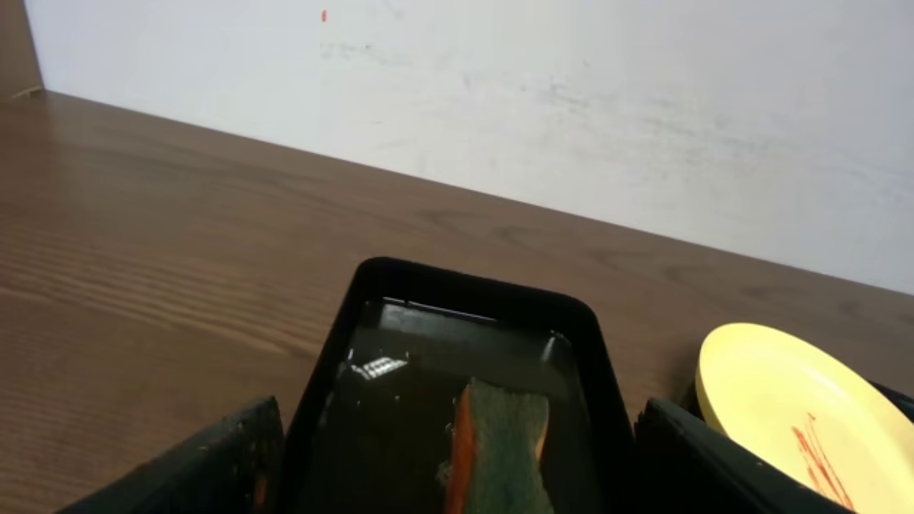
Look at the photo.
[request] Please say distance from gripper finger tip until the pale yellow plate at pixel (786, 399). Give it in inches. Use a full sentence.
[reply] The straight-line distance between the gripper tips and the pale yellow plate is 14.4 in.
